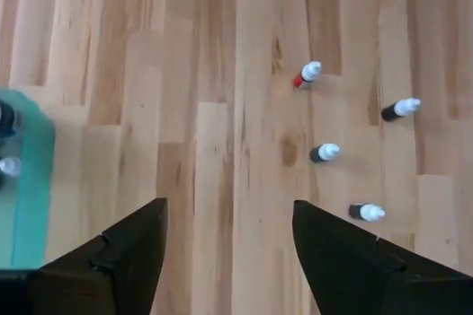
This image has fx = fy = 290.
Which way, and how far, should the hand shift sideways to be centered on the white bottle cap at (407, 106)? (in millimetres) right: 204 millimetres
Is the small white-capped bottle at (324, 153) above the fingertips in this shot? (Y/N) Y
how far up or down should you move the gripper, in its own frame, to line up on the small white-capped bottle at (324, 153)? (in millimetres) down: 38 millimetres
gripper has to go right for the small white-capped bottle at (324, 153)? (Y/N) Y
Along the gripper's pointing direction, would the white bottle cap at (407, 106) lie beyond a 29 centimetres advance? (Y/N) N
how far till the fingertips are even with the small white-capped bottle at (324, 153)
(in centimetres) 19.7 centimetres
